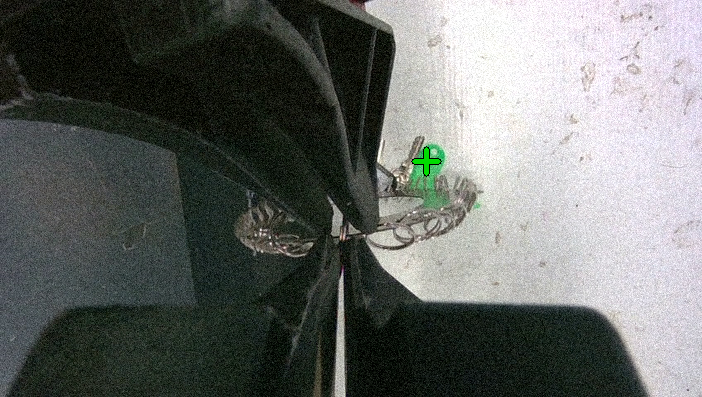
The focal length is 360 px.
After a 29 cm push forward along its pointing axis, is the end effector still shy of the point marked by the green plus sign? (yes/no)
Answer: no
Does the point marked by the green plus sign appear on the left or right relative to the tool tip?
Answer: right
